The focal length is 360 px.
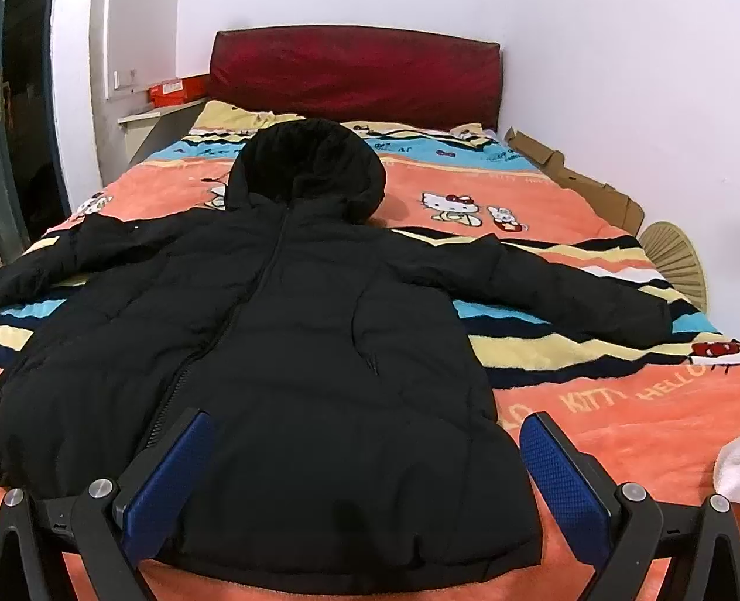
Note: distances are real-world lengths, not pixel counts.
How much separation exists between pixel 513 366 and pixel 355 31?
1.715 metres

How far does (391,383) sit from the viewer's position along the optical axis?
26.3 cm

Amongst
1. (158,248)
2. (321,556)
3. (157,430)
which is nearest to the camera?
(321,556)

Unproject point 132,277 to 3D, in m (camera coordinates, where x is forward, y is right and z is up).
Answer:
(0.418, -0.325, 0.034)

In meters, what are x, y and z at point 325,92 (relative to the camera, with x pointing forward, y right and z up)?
(1.516, -0.209, 0.996)

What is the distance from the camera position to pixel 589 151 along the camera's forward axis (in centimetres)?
91.1

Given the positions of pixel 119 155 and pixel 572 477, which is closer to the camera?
pixel 572 477

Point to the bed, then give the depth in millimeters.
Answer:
(622, 424), 276 millimeters

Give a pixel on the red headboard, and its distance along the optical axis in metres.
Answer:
(353, 67), 1.455 metres

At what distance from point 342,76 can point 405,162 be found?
0.748 metres

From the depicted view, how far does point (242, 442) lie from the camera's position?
19.6cm

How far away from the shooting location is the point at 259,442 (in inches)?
7.73

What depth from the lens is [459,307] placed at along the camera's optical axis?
17.65 inches

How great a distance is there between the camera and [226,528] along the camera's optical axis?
0.494 feet

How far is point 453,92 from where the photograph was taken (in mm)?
1526

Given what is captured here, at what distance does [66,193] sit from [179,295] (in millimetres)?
1497

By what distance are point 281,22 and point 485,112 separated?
1.153 meters

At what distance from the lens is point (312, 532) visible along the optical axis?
0.502ft

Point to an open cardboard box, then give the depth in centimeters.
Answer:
[576,178], 97.8 centimeters

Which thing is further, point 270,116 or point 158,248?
point 270,116
